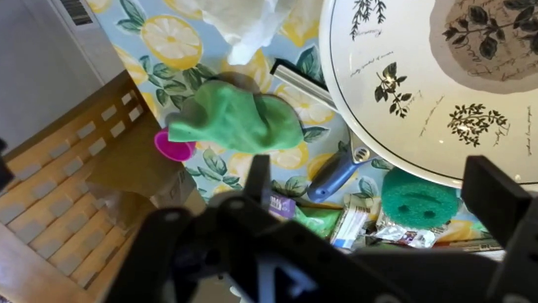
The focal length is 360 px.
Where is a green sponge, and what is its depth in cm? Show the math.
Pixel: (418, 196)
Opposite edges: (381, 190), (453, 216)
Apparent span = √((453 - 381)² + (216 - 190)²) = 77 px
Physical span ≈ 9.9 cm
Depth = focal length · physical span / apparent span = 360 · 9.9 / 77 = 46.3 cm
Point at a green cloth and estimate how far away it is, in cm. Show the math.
Pixel: (238, 118)
Opposite edges: (181, 108), (303, 128)
Apparent span = √((303 - 181)² + (128 - 108)²) = 124 px
Physical span ≈ 17.4 cm
Depth = focal length · physical span / apparent span = 360 · 17.4 / 124 = 50.5 cm
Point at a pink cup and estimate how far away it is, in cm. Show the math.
Pixel: (174, 146)
Opposite edges: (154, 136), (191, 156)
Apparent span = √((191 - 154)² + (156 - 136)²) = 42 px
Physical span ≈ 6.1 cm
Depth = focal length · physical span / apparent span = 360 · 6.1 / 42 = 52.3 cm
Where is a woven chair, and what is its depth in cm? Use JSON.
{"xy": [63, 214], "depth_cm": 77.6}
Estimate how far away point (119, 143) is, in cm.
82.8
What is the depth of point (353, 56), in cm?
35.4
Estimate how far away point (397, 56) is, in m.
0.37
